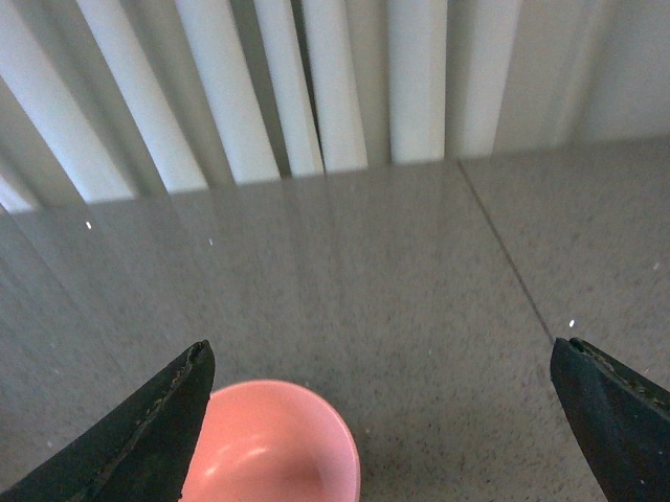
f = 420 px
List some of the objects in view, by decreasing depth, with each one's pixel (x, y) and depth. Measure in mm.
white vertical blind: [16, 197], 592 mm
white vertical blind: [174, 160], 563 mm
white vertical blind: [629, 94], 556 mm
white vertical blind: [340, 128], 543 mm
white vertical blind: [483, 35], 487 mm
white vertical blind: [34, 80], 481 mm
white vertical blind: [418, 28], 470 mm
white vertical blind: [209, 28], 453 mm
white vertical blind: [275, 18], 452 mm
pink plate: [264, 440], 304 mm

